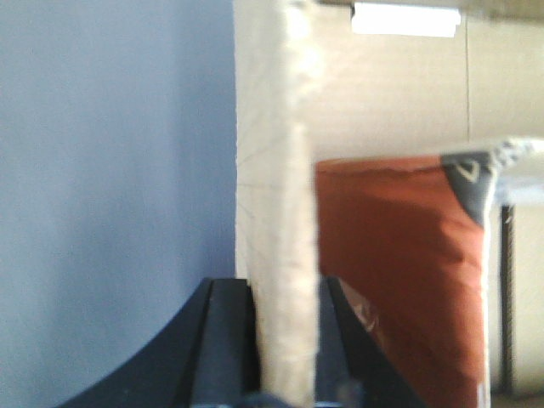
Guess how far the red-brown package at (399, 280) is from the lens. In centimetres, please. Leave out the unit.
14.8
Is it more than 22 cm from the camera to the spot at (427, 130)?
Yes.
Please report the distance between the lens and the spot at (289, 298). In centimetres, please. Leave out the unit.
6.9
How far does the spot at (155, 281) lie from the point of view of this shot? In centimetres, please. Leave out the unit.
40.9
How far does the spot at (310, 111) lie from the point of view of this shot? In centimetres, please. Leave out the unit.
26.0
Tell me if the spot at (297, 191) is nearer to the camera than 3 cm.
No.
